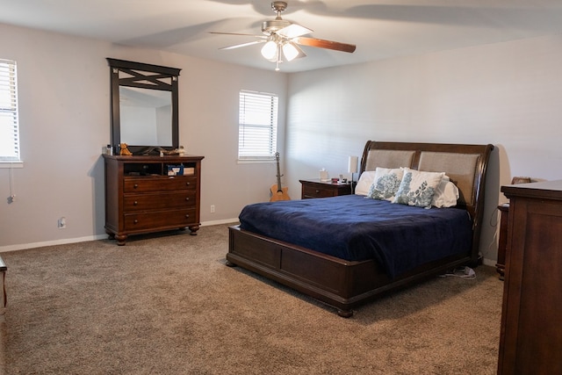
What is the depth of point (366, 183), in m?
5.27
